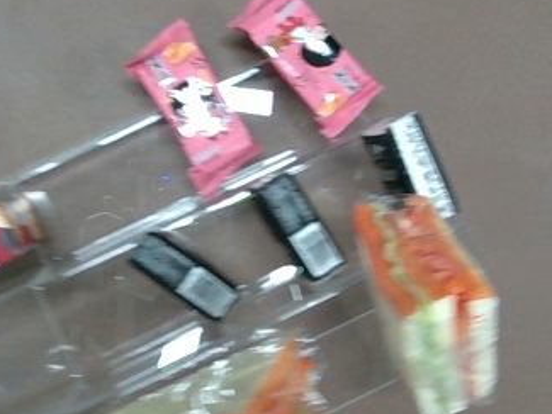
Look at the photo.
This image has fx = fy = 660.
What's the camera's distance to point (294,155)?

564 millimetres

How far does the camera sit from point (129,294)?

549 millimetres

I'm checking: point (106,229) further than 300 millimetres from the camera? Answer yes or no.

Yes

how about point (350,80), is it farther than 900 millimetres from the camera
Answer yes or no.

No

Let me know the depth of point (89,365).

546 millimetres

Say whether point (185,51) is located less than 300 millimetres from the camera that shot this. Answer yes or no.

No

